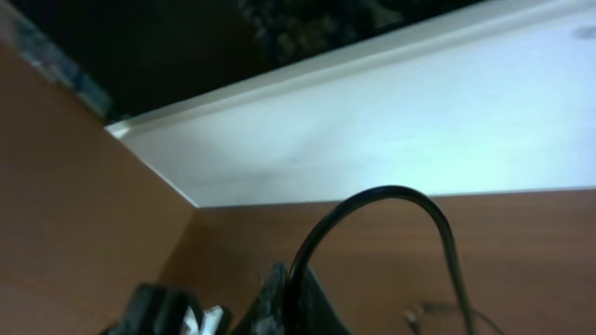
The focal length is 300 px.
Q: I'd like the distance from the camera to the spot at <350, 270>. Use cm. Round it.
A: 68
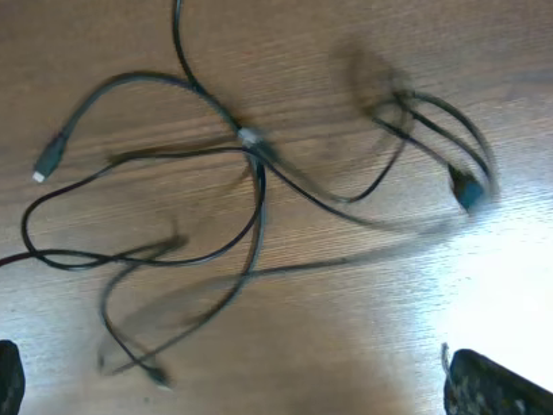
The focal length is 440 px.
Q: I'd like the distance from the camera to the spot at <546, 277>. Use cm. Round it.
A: 34
